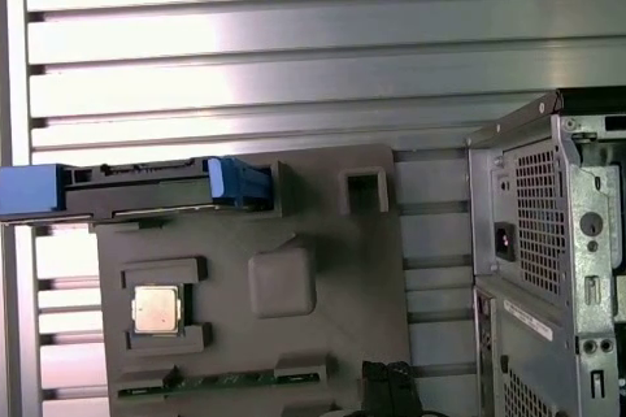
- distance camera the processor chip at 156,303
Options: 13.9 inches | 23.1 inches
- 13.9 inches
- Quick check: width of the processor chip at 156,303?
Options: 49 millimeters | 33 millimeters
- 33 millimeters
